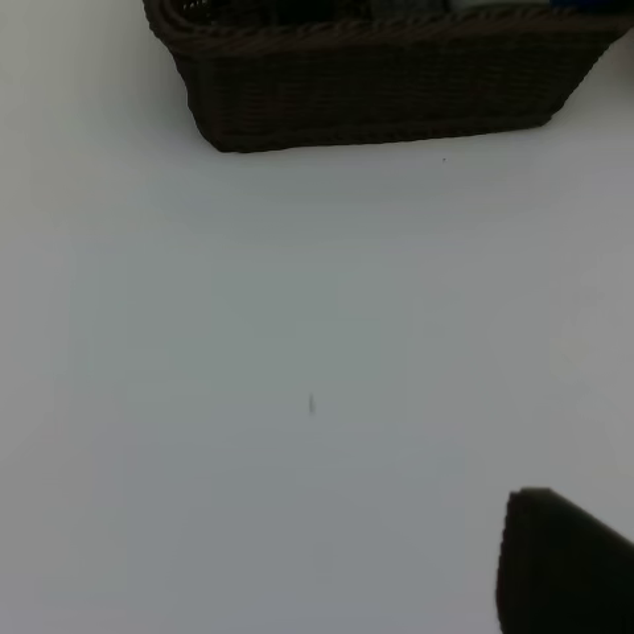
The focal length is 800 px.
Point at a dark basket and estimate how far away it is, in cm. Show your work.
Location: (370, 94)
Endpoints: (181, 76), (584, 76)
Size in pixels = 584 - 181 = 403 px
Real size: about 24.1 cm
Depth = focal length * real size / size in pixels = 800 * 24.1 / 403 = 47.8 cm
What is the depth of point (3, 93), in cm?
55.6
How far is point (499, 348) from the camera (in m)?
0.44
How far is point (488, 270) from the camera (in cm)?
47.3
